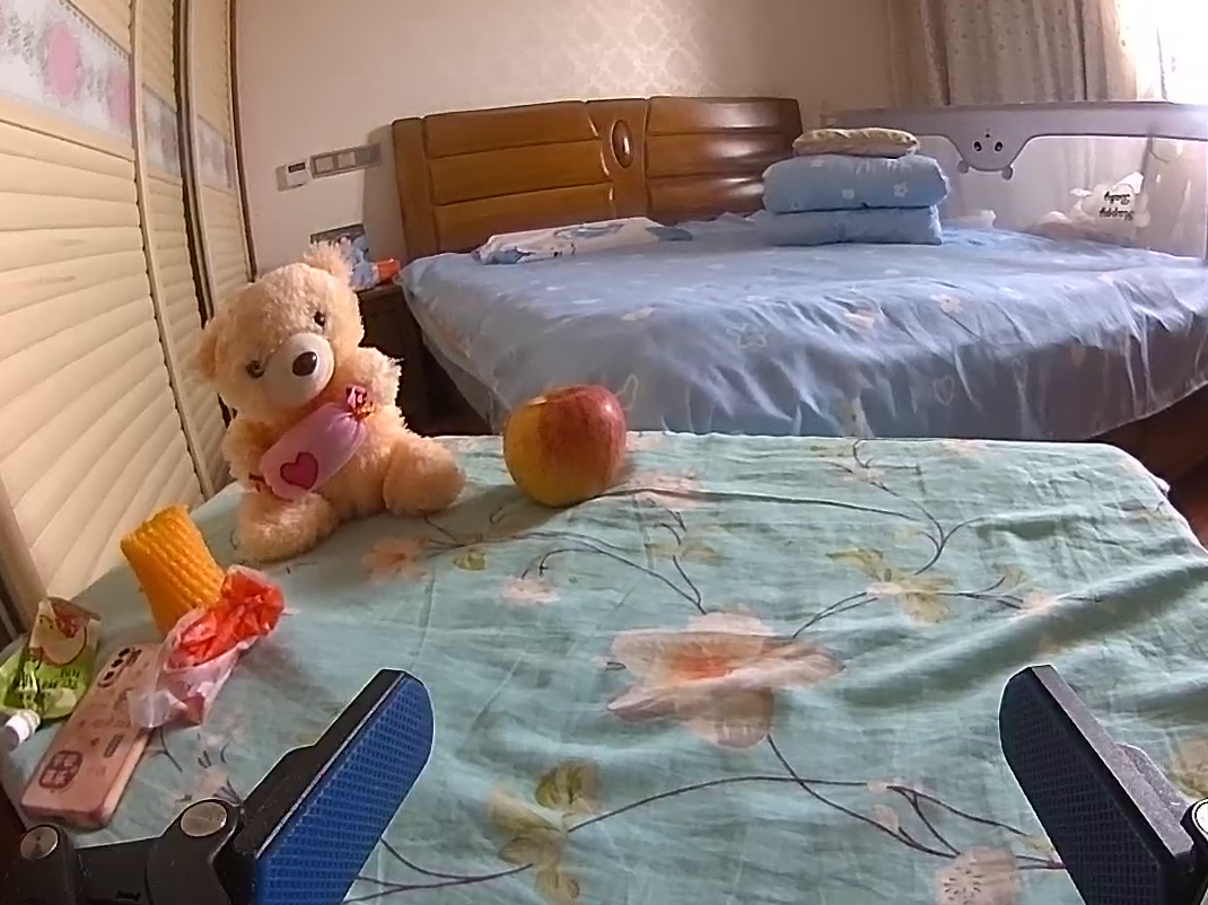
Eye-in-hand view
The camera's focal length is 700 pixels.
Query: To keep a tool well away from the apple, on which side of the teddy bear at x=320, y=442 should it wait, left or right in the image?
Options: left | right
Result: left
Query: Which direction, as seen by the camera, would carry the teddy bear away from the apple rather than toward it: left or right?
Options: right | left
Result: left
